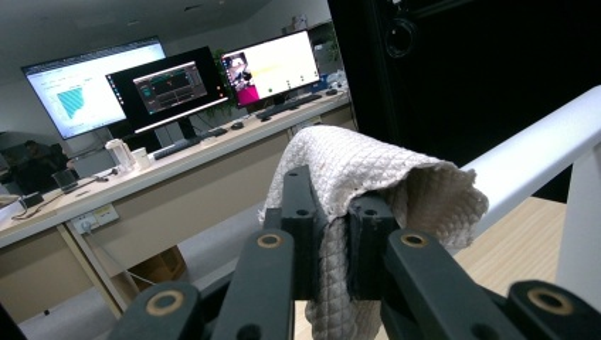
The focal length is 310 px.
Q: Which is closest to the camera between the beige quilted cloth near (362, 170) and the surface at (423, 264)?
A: surface at (423, 264)
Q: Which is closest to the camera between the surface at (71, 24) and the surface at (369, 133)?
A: surface at (369, 133)
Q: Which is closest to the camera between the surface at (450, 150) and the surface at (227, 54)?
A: surface at (450, 150)
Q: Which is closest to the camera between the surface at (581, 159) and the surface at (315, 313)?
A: surface at (315, 313)
